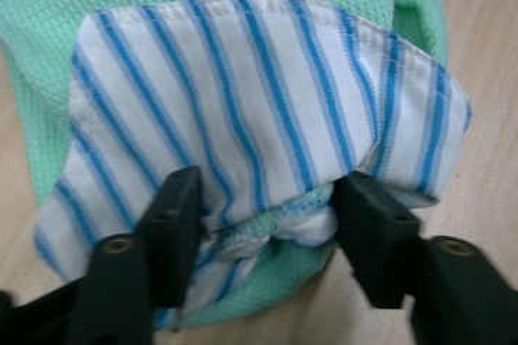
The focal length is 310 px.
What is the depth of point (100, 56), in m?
0.090
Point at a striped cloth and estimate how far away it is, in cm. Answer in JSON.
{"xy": [262, 89], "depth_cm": 8.4}
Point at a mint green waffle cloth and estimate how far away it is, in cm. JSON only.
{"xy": [33, 25], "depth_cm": 9.9}
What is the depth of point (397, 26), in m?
0.106
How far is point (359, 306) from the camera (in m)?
0.104
